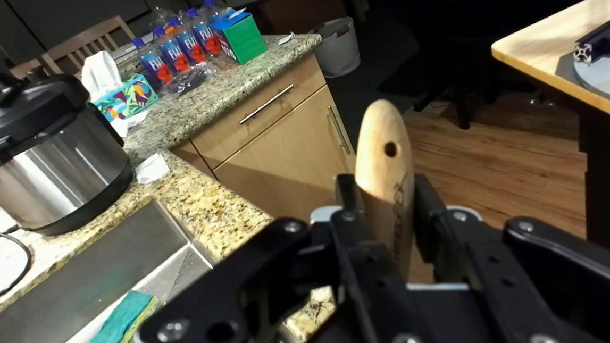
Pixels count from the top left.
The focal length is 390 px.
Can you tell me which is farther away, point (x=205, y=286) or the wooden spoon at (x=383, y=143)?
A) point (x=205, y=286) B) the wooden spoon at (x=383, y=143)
B
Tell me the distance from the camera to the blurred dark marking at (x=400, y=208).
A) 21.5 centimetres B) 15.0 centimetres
B
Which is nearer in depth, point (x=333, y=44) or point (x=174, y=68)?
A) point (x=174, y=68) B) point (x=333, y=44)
A
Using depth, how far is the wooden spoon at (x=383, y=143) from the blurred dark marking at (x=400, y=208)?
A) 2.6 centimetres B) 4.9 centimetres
A
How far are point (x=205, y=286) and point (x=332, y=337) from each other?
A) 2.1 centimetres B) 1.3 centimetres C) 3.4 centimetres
C
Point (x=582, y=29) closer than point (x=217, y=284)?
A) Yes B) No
B
